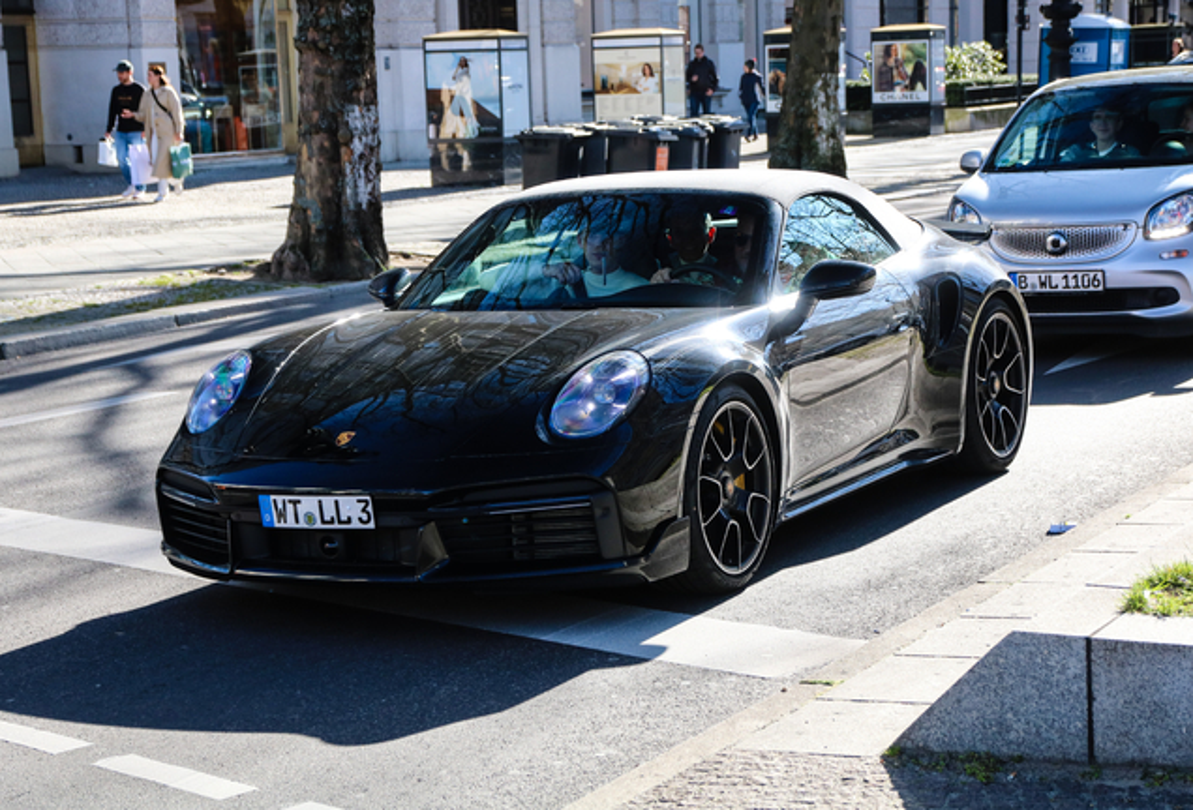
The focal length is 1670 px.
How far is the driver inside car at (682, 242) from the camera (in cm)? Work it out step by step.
Edges: (684, 209), (684, 283)
Physical size ~ 26.0 cm
Size in the image = 283 - 209 = 74 px
Depth = focal length * physical size / size in the image = 1670 * 26.0 / 74 = 586.8 cm
